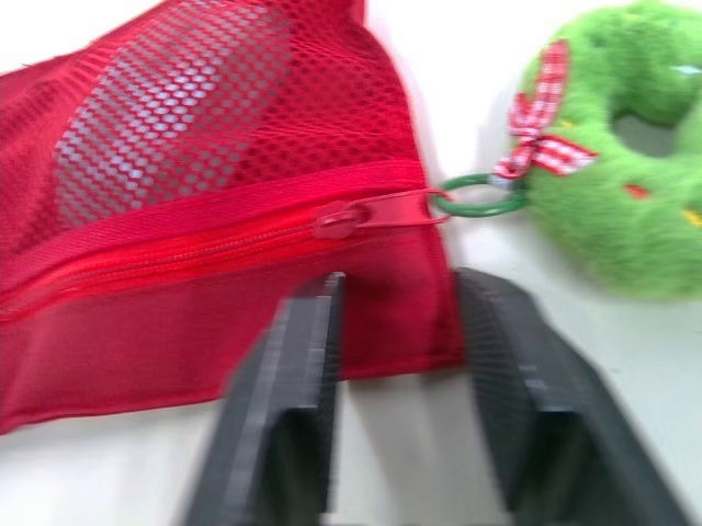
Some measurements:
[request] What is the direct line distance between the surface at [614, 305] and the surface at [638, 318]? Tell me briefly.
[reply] Close to 0.5 centimeters.
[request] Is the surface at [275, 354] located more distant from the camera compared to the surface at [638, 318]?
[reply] No
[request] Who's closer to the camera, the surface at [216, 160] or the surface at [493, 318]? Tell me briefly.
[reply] Closer: the surface at [493, 318]
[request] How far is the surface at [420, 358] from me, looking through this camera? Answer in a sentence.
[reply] It's 9.7 centimeters away.
